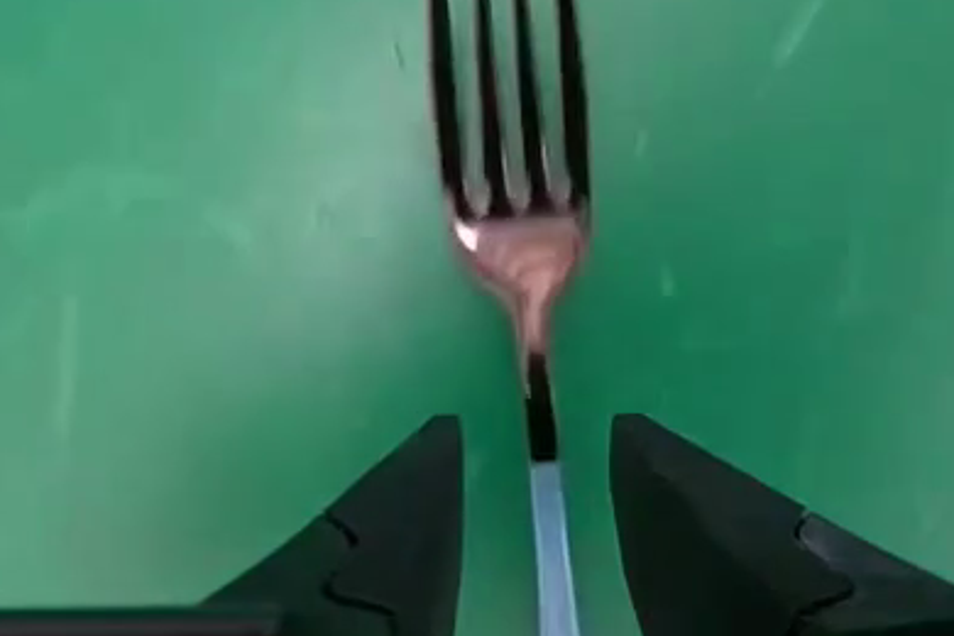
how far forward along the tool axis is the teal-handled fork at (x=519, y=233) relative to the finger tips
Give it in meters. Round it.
Only counting the approach direction, the teal-handled fork at (x=519, y=233) is forward of the fingertip plane by 0.02 metres.

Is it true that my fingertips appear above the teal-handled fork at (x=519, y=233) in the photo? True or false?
False.

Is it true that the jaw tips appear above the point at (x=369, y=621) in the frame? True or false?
True.

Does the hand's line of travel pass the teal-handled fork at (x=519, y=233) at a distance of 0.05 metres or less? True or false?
True

